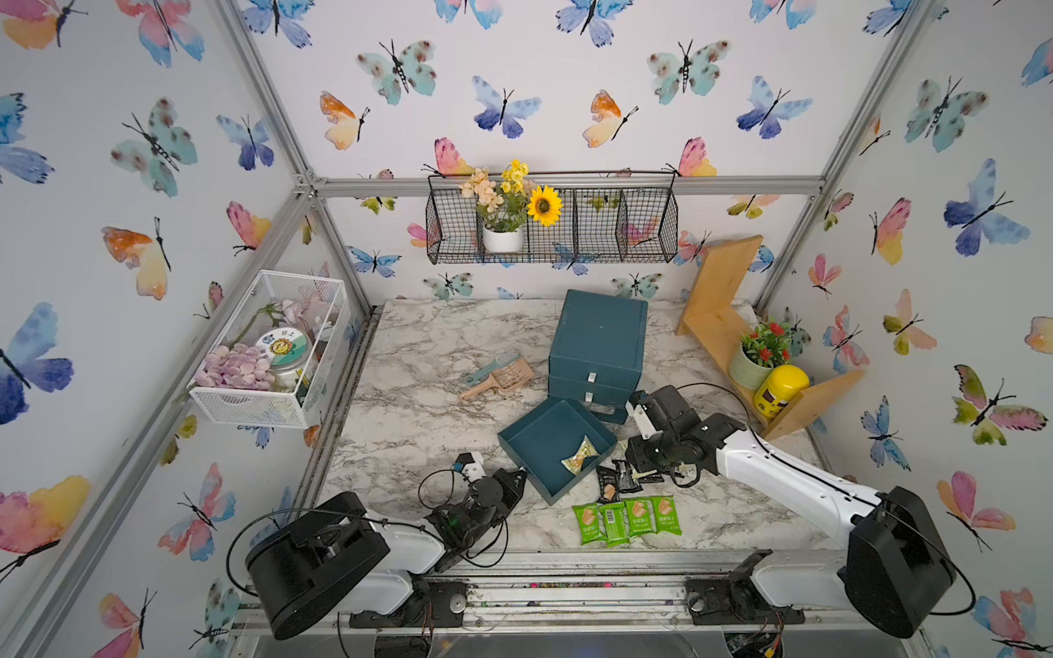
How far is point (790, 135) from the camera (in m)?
0.883
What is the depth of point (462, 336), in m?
1.162
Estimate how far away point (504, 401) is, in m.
1.030
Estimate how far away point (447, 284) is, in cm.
121.8
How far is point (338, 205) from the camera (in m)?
1.015
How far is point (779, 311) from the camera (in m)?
1.186
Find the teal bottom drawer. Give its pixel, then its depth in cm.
(542, 442), 95.0 cm
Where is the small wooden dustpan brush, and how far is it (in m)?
(509, 373), 1.082 m
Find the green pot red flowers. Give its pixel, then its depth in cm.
(766, 347), 88.3 cm
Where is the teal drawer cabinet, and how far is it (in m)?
(596, 352), 0.839 m
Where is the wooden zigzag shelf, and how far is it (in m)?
(709, 323), 1.104 m
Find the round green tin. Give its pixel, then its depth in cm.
(287, 349), 66.5 cm
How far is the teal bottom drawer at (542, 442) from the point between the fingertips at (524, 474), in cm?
9.4
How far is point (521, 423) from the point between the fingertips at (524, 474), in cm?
11.2
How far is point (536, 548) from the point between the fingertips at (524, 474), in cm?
14.4
